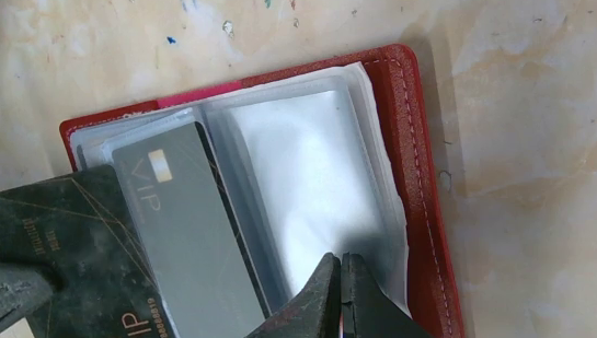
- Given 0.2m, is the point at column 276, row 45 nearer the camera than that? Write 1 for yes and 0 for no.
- 1
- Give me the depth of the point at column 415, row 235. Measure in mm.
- 136mm.
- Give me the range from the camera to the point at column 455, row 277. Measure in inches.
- 5.3in.
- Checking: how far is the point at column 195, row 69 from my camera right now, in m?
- 0.171m.
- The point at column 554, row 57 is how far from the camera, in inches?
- 4.3in.
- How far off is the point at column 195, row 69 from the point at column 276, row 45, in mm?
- 35mm.
